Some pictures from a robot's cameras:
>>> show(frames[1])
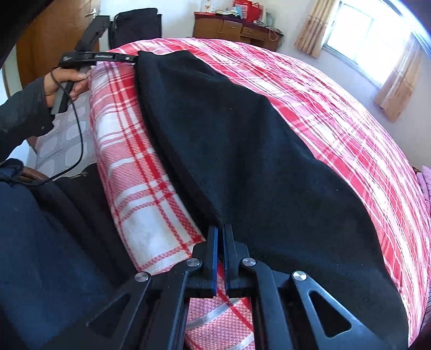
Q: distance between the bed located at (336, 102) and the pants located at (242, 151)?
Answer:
56.1 cm
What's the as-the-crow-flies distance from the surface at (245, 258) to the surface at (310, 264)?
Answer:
8.6 cm
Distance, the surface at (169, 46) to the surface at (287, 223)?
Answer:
53.6 cm
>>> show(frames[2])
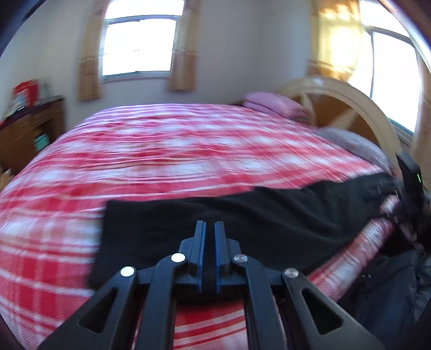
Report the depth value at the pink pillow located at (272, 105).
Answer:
128.0 cm
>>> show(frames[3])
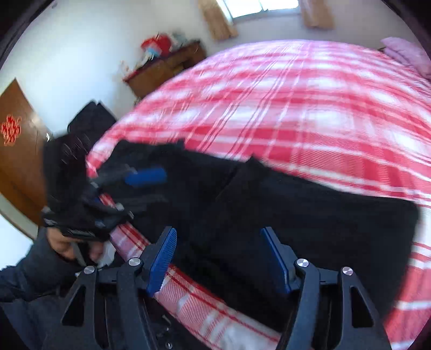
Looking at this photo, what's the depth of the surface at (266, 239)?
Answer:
9.9 cm
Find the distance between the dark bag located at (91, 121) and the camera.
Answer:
143.9 cm
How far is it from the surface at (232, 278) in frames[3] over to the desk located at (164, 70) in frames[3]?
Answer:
218.8 cm
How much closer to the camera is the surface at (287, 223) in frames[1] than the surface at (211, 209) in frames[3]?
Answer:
5.1 cm
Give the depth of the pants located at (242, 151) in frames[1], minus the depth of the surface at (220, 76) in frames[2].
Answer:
-185.8 cm
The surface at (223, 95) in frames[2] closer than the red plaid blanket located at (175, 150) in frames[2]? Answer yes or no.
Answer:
no
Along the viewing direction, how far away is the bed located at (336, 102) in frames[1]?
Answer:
43.1 cm
